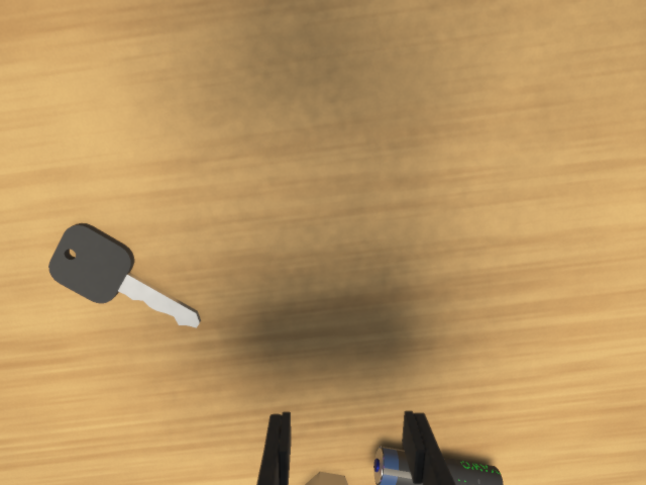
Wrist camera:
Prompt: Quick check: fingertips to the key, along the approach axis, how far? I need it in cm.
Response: 4.1

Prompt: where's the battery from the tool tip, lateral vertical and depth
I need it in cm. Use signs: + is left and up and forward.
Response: [-2.4, -4.9, 2.7]

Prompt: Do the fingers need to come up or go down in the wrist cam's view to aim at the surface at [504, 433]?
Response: down

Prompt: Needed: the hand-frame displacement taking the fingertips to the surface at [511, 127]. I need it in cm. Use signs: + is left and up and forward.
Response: [-5.6, 8.1, 4.2]

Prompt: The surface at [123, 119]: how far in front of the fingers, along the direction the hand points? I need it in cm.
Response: 4.5

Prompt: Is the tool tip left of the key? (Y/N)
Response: N

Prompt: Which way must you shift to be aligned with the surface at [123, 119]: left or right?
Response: left

